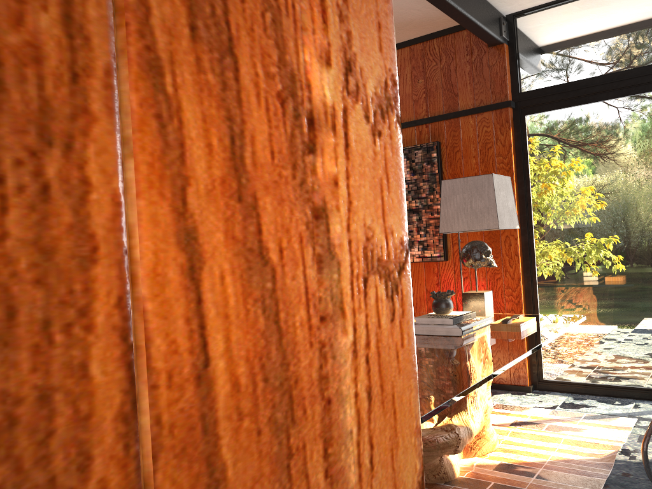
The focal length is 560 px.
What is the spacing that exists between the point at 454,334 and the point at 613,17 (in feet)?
7.97

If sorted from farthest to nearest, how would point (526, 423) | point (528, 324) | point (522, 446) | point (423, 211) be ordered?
point (423, 211) > point (526, 423) > point (522, 446) > point (528, 324)

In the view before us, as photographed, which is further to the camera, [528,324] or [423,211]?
[423,211]

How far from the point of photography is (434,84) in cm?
414

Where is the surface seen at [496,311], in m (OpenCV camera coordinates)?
(1.18, 0.47, 3.92)

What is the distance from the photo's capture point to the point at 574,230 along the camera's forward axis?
12.1ft

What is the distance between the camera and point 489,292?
2950 mm

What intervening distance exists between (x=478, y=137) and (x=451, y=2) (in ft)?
3.53

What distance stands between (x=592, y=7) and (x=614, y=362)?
2253 mm

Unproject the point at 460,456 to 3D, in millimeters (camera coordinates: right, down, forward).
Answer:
(641, 1008, 2689)

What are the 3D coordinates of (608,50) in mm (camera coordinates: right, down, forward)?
(1767, -1213, 3534)

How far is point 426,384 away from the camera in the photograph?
1.65m

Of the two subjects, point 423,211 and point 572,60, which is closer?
point 572,60

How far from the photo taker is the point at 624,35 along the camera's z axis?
348 cm

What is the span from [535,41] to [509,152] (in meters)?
0.75

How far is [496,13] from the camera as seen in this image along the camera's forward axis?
3739 millimetres

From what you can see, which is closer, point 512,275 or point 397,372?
point 397,372

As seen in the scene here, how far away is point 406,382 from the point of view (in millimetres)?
255

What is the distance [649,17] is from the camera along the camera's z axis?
3.40 meters

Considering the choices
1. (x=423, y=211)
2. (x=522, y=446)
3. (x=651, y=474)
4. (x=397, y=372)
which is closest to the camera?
(x=397, y=372)

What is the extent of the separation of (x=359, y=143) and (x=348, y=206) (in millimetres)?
29

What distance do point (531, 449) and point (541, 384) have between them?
1148 millimetres

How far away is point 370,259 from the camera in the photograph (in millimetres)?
237
